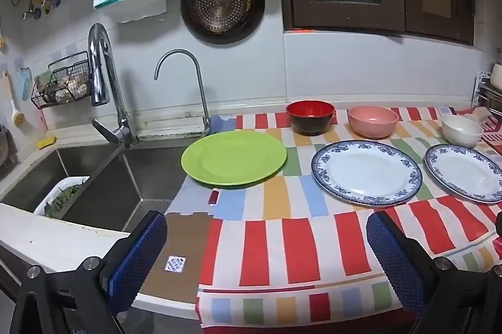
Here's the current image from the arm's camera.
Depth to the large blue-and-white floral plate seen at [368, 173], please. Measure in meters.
0.404

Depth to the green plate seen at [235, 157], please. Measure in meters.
0.482

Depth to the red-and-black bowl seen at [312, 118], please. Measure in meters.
0.504

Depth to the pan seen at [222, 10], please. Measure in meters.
0.510

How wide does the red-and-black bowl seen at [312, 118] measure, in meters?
0.093

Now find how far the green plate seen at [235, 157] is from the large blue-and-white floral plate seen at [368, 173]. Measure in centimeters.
25.9

